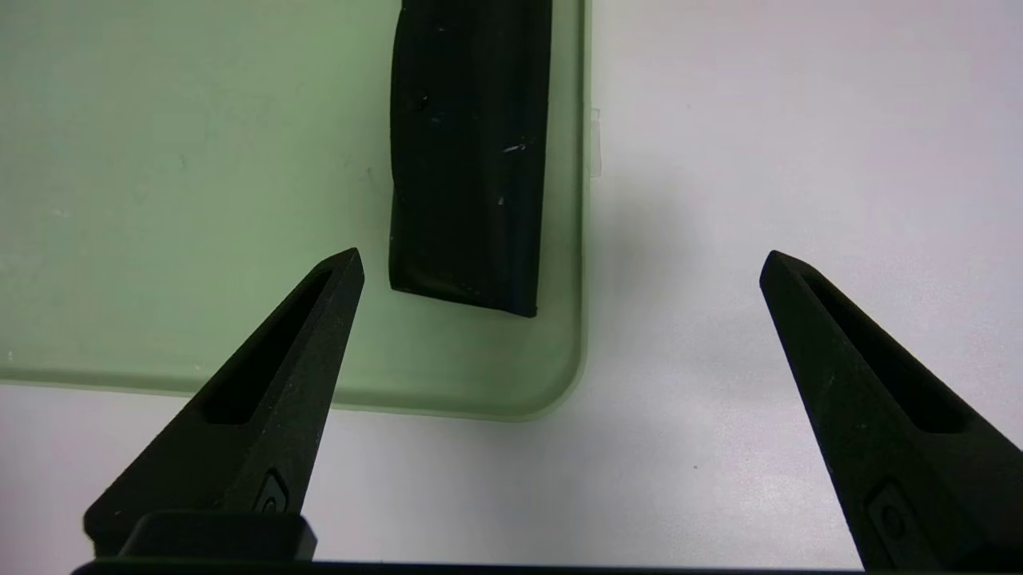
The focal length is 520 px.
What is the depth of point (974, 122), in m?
0.201
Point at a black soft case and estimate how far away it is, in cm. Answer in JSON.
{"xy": [467, 152], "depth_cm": 20.4}
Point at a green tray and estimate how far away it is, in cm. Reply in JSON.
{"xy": [161, 200], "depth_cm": 28.4}
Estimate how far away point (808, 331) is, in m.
0.098
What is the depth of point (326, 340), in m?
0.097
